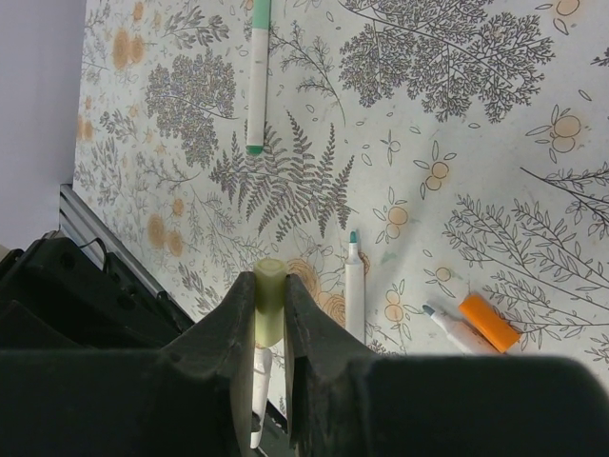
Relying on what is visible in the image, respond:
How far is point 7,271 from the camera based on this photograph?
6.81 inches

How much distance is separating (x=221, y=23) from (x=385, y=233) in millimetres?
231

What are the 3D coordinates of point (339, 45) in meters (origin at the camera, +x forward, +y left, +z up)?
(0.271, -0.022, 0.119)

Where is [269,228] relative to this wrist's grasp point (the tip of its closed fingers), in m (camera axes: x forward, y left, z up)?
(0.181, 0.016, 0.019)

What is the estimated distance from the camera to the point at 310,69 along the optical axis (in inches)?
11.36

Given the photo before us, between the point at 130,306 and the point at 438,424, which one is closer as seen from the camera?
the point at 438,424

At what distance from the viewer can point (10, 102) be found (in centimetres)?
54.8

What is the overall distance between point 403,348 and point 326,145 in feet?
0.465

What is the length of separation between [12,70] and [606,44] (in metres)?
0.647

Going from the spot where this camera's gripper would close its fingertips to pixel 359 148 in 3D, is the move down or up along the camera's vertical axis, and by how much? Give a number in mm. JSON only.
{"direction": "up", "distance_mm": 71}

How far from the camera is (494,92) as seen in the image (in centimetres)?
21.4

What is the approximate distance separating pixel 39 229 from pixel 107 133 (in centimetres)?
26.8

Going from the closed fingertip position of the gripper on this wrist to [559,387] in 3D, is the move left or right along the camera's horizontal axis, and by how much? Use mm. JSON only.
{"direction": "right", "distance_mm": 33}

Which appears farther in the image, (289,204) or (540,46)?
(289,204)

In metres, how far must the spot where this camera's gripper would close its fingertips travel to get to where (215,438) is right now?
0.091

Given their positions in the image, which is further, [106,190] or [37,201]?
[37,201]

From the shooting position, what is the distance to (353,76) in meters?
0.266

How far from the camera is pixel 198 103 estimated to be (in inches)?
14.84

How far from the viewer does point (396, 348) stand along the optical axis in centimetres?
26.3

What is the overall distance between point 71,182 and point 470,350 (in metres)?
0.659

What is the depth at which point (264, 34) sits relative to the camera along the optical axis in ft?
1.006

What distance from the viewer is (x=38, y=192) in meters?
0.629

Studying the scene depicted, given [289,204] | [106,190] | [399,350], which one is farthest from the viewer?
[106,190]

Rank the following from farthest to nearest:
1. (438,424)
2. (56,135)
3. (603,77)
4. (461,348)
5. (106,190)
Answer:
(56,135), (106,190), (461,348), (603,77), (438,424)

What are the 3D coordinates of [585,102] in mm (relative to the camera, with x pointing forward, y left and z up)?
(190, -123, 55)

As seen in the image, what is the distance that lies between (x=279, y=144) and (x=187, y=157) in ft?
0.410

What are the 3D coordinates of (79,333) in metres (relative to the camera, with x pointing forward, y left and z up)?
(0.182, 0.104, -0.049)
